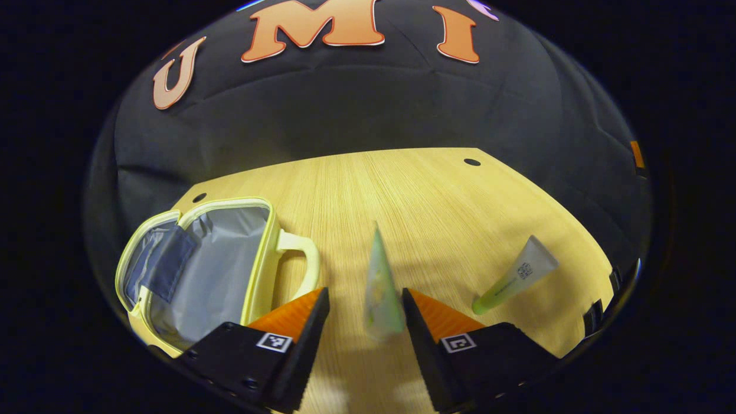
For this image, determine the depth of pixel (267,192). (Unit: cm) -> 41.3 centimetres
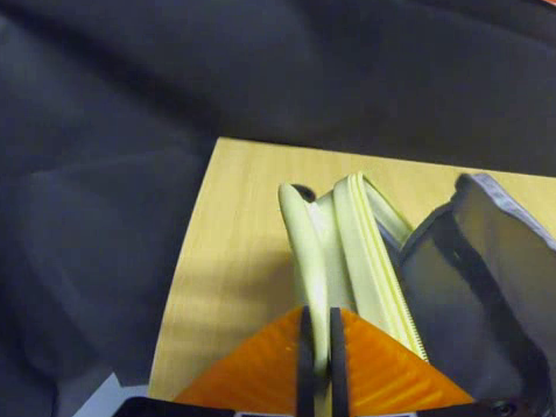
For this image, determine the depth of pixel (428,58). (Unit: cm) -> 46.9 centimetres
